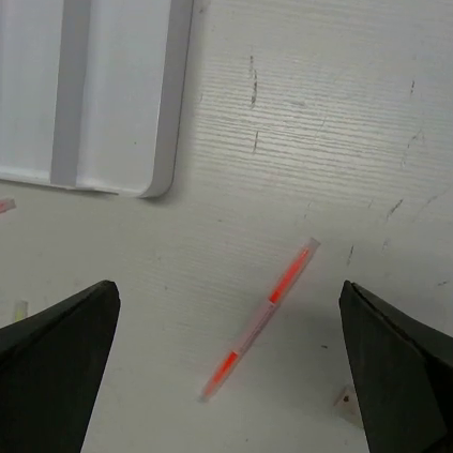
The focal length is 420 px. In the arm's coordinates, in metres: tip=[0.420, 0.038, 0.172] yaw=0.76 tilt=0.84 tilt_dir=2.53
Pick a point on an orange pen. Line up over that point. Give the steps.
Orange pen: at (259, 319)
Going straight down, the gripper lands at: (284, 253)
Gap right in the picture ≈ -0.018 m
Gap up in the picture ≈ -0.049 m
Picture right, in the arm's axes = (cos(yaw), sin(yaw)) = (cos(0.76), sin(0.76)) = (0.725, 0.689)
Picture up, in the arm's axes = (-sin(yaw), cos(yaw)) = (-0.689, 0.725)
Move = gap right · picture right + gap up · picture up = -0.018 · (0.725, 0.689) + (-0.049) · (-0.689, 0.725) = (0.021, -0.048) m
Target = tip + move = (0.420, 0.038) + (0.021, -0.048) = (0.441, -0.010) m
Distance to move = √(0.021² + (-0.048)²) = 0.052 m
Lined up already (within 0.02 m)? 0.052 ≥ 0.02, so no
